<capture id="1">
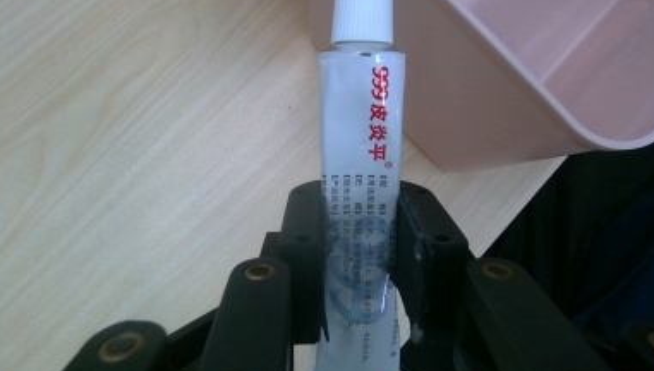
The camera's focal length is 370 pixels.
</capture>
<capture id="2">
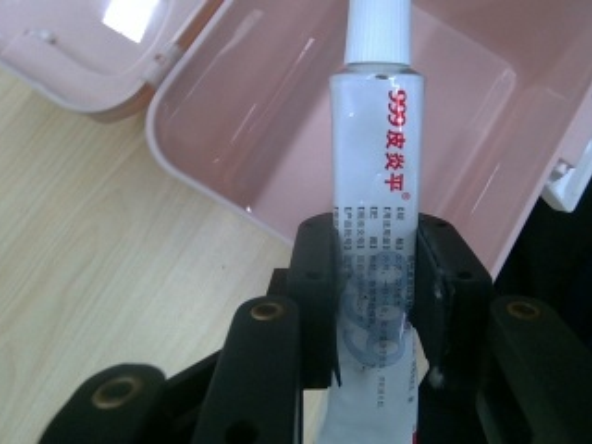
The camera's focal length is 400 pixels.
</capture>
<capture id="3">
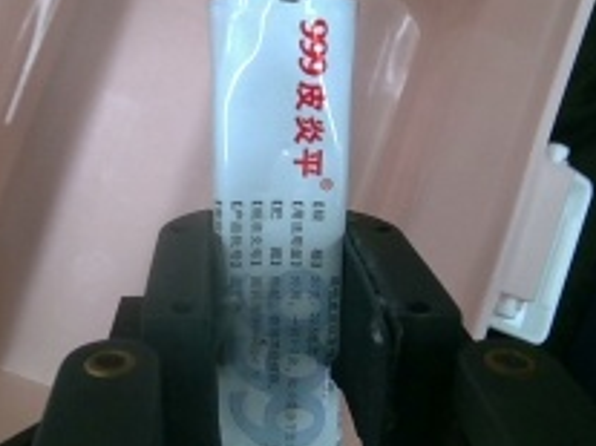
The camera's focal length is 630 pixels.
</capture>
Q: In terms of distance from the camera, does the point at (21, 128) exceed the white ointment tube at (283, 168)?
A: yes
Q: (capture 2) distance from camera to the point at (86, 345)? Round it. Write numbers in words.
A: eleven inches
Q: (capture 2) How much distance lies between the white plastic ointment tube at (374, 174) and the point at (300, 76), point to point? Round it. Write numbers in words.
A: nine inches
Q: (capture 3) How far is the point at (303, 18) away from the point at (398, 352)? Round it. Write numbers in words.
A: two inches
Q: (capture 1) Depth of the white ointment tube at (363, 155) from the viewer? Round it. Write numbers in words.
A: four inches
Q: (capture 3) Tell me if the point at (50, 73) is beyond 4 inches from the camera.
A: yes
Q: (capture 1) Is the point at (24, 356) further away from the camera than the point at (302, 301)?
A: yes
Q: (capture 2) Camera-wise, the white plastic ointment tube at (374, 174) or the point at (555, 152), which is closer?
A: the white plastic ointment tube at (374, 174)
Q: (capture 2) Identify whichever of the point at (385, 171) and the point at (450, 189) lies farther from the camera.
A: the point at (450, 189)
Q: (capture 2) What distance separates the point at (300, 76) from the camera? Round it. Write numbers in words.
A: twelve inches
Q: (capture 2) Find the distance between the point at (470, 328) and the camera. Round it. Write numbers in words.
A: three inches
